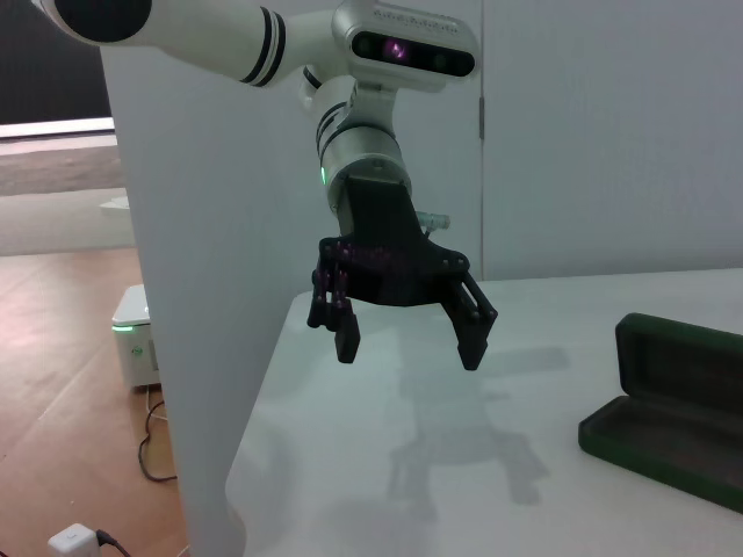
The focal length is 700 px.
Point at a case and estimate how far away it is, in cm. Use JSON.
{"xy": [673, 406], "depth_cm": 48.3}
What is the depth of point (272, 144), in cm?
71.5
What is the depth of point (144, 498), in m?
1.71
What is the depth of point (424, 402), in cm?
52.0
